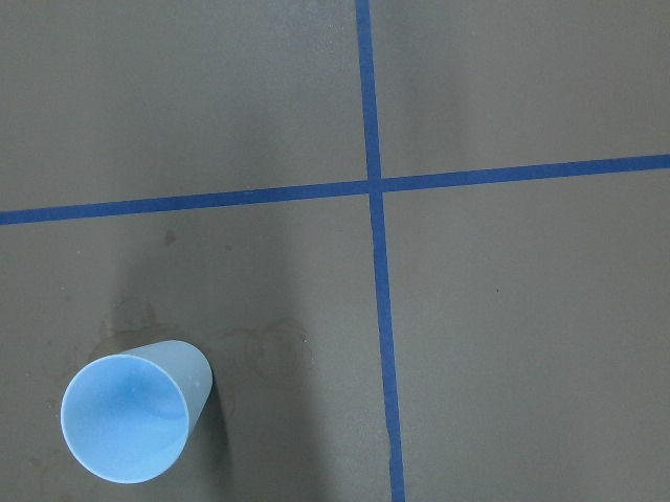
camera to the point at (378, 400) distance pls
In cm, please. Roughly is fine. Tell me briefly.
Looking through the camera, the point at (378, 400) is about 36 centimeters away.
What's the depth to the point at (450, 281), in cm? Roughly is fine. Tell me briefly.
The point at (450, 281) lies at roughly 35 centimeters from the camera.
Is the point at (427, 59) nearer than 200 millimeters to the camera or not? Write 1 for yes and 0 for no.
0
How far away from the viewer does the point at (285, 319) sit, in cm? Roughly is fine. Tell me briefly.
The distance from the camera to the point at (285, 319) is 36 centimeters.
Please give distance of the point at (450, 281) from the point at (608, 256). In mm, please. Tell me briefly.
Between the point at (450, 281) and the point at (608, 256), the distance is 114 millimeters.
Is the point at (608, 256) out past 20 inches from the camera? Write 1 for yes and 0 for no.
0
